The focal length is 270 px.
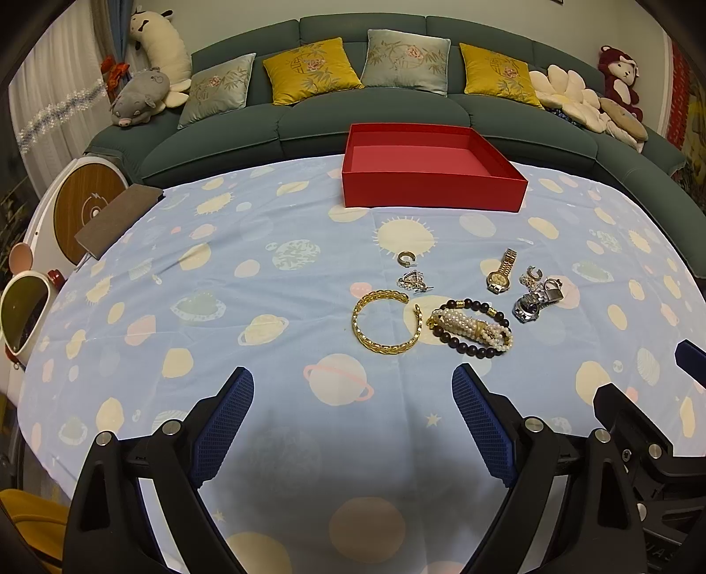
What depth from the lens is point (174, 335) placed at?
0.223 metres

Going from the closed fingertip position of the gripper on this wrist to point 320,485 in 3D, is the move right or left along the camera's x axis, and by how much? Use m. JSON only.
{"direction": "left", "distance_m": 0.021}

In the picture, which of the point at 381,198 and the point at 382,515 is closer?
the point at 382,515

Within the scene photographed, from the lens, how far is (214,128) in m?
0.857

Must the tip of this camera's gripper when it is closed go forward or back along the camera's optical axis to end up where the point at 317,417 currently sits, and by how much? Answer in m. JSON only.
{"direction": "forward", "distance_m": 0.043}

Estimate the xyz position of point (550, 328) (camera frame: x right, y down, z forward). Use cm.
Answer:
(17.6, 2.8, 20.0)

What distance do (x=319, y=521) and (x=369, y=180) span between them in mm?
328

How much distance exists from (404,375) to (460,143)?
47.6cm

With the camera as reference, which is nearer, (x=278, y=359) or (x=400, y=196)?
(x=278, y=359)

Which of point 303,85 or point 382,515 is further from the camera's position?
point 303,85

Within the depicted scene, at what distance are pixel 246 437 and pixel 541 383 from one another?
0.225 meters

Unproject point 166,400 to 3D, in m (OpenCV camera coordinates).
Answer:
(-0.159, 0.087, 0.179)

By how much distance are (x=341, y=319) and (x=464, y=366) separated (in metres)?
0.132

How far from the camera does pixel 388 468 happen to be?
14.8 centimetres

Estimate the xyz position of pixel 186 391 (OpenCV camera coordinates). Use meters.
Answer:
(-0.138, 0.078, 0.186)

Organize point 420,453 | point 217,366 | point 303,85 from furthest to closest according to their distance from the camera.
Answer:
point 303,85 > point 217,366 > point 420,453

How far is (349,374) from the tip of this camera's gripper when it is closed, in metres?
0.067

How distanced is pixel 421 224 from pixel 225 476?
0.307 meters

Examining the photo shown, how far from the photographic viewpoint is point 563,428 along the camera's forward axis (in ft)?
0.468

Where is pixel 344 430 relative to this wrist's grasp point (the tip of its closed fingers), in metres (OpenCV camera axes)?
(-0.006, 0.054, 0.037)

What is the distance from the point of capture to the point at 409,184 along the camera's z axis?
0.983 feet

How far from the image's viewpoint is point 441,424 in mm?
163

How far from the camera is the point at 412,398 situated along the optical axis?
17.8 centimetres

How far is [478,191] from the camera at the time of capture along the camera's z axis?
0.974 ft

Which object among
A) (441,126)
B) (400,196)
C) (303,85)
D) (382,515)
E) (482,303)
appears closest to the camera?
(382,515)

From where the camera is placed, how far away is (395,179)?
29.6 centimetres

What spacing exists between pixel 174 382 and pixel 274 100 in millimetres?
1277
